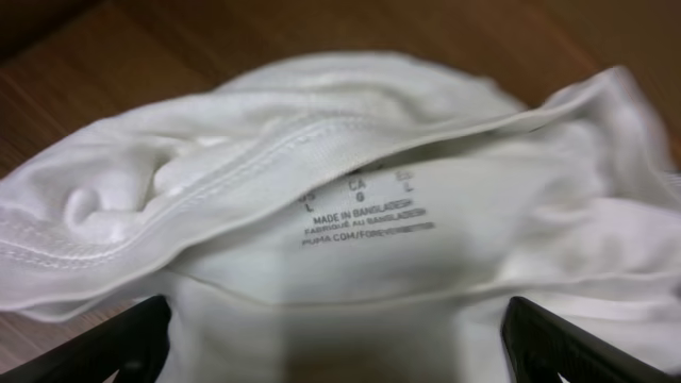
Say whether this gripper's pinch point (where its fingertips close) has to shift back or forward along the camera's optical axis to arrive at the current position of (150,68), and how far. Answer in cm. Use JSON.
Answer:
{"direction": "forward", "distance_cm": 14.4}

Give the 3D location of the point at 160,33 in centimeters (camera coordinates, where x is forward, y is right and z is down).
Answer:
(24.6, -13.0, -11.4)

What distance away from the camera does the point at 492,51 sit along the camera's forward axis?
310 millimetres

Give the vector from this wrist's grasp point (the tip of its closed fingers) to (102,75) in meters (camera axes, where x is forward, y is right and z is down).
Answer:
(0.136, -0.160, -0.113)

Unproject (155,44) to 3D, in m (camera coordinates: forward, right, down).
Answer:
(0.244, -0.132, -0.106)

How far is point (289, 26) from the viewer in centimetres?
27.0

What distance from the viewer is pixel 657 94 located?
0.32 meters

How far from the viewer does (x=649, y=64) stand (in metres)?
0.32

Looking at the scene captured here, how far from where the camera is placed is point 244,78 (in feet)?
0.78

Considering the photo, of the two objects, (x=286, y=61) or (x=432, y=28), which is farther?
(x=432, y=28)

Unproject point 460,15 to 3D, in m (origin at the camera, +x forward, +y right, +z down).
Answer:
(0.311, 0.108, -0.161)

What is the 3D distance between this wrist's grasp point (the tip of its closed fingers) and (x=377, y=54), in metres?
0.24

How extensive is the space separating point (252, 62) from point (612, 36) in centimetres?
32.8

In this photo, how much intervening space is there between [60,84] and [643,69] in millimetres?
475

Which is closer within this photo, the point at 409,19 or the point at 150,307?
the point at 150,307

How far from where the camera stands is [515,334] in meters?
0.09

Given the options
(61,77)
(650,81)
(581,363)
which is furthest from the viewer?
(650,81)

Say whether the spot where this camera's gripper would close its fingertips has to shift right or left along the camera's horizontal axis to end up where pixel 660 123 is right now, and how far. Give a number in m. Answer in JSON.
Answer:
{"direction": "right", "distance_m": 0.299}

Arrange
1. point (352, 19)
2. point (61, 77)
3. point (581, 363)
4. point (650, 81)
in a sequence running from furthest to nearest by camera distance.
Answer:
1. point (650, 81)
2. point (352, 19)
3. point (61, 77)
4. point (581, 363)

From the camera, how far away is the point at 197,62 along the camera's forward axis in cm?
24.8

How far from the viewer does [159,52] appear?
0.797 feet

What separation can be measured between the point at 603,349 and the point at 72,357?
0.10 m

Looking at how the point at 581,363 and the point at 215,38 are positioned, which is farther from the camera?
the point at 215,38

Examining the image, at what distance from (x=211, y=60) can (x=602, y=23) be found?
35.0cm

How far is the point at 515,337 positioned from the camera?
3.55 inches

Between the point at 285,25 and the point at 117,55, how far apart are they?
0.399 feet

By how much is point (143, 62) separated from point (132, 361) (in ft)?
0.73
